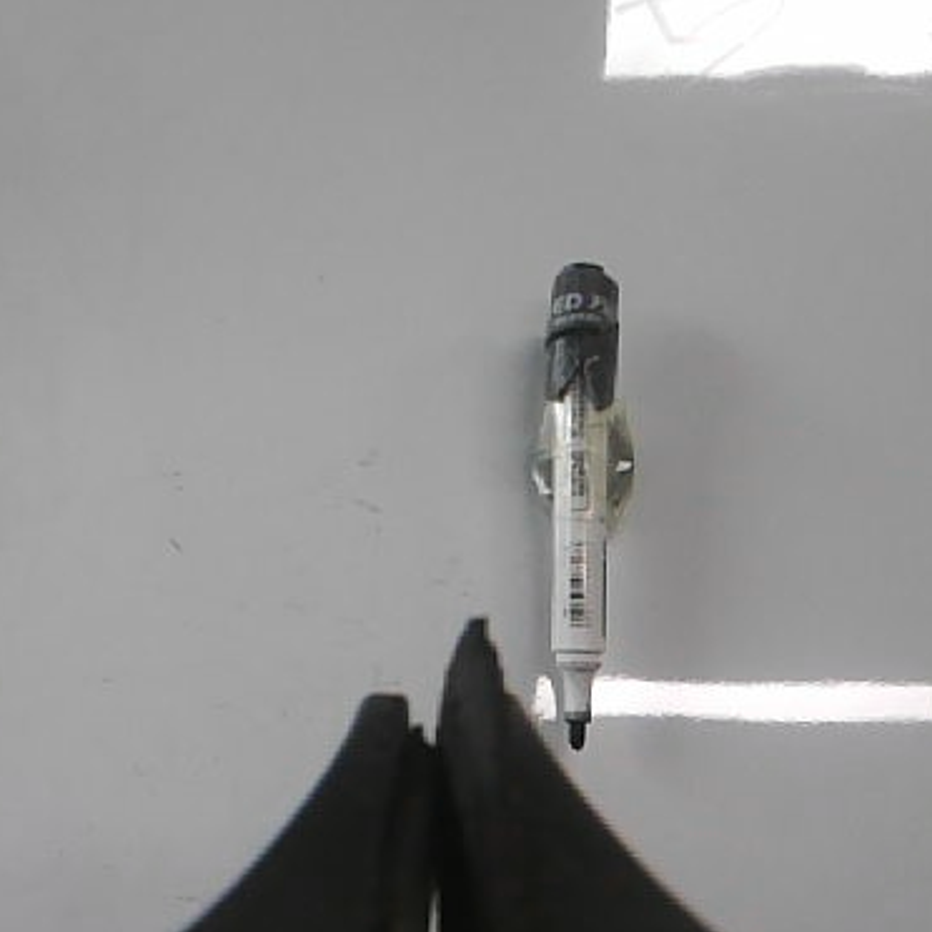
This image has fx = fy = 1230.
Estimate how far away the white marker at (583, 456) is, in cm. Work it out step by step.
Real size ≈ 13.2 cm
Opposite edges: (583, 264), (583, 737)
Size in the image = 737 − 264 = 473 px
Distance from the camera = focal length × real size / size in the image = 1230 × 13.2 / 473 = 34.3 cm
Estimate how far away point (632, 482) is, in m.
0.36
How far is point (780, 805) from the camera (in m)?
0.34
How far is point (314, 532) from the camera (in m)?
0.36
